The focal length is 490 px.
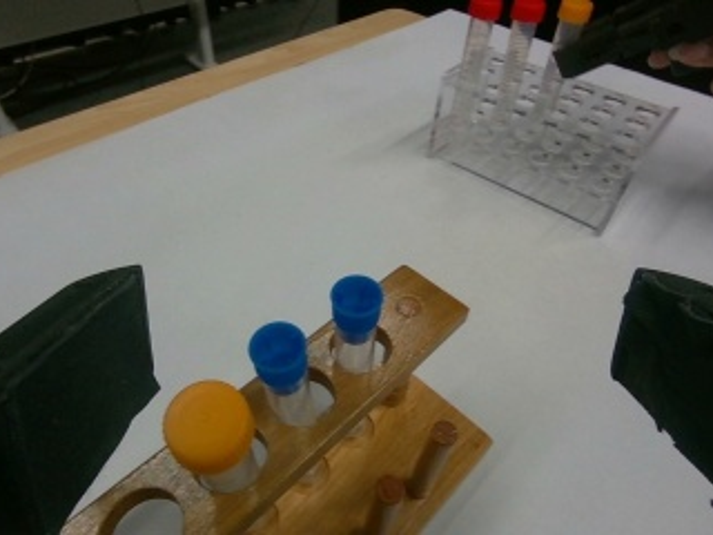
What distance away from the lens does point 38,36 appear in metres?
1.465

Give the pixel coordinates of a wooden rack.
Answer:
(422, 444)

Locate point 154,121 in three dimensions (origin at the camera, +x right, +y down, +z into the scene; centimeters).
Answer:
(-18.9, -13.7, 44.4)

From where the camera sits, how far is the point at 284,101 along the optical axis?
1.588 ft

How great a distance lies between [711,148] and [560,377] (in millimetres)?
333

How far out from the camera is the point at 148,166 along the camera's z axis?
0.396 meters

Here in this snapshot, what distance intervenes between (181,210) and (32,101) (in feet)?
5.637

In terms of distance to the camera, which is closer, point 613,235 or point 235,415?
point 235,415

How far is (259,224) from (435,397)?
0.598 feet

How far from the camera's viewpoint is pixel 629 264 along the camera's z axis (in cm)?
34.6

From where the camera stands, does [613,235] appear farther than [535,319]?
Yes

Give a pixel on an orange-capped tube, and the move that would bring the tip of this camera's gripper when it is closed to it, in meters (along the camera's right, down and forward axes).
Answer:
[210, 429], offset (-0.039, 0.031, -0.001)

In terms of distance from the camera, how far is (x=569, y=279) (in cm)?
33.2

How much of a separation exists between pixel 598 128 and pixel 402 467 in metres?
0.267

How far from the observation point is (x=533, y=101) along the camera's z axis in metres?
0.365

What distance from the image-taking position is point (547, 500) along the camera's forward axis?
0.230 metres

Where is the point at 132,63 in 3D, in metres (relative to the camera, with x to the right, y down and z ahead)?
(-0.886, -0.807, 1.869)

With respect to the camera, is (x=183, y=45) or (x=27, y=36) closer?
(x=27, y=36)

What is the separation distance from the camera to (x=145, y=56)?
191.4 centimetres
